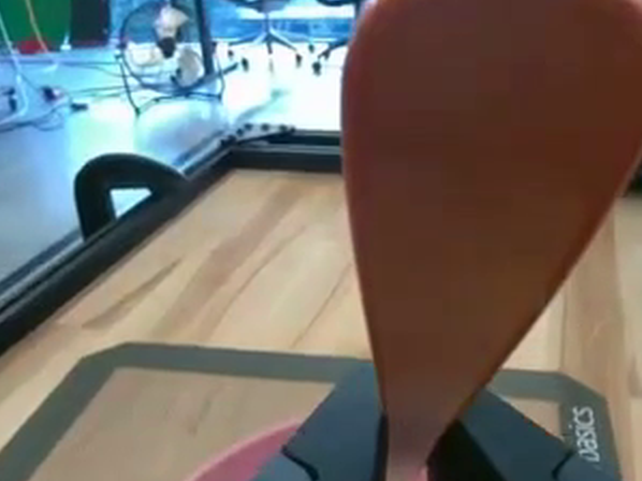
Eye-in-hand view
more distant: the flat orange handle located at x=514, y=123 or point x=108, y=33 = point x=108, y=33
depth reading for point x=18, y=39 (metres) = 4.91
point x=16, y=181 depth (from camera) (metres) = 3.38
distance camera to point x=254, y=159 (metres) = 0.71
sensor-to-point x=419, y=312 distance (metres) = 0.06
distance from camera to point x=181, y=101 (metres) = 4.40
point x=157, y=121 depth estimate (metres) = 4.08
